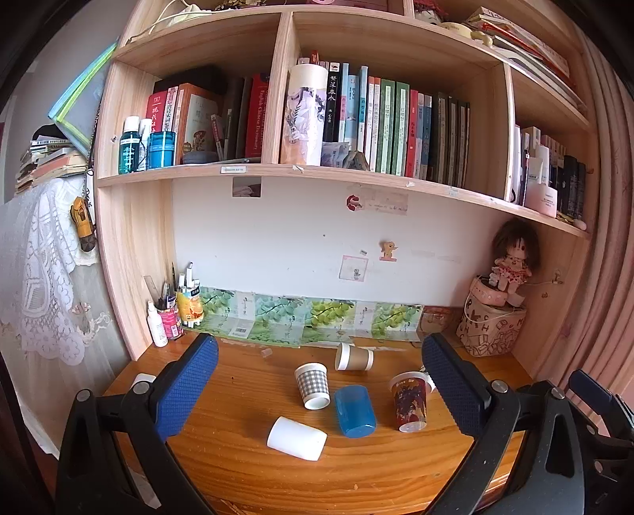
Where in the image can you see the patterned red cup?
column 409, row 400

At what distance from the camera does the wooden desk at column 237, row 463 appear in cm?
Roughly 30.0 cm.

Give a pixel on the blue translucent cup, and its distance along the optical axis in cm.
column 355, row 410, 39.4 cm

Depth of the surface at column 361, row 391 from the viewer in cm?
43.4 cm.

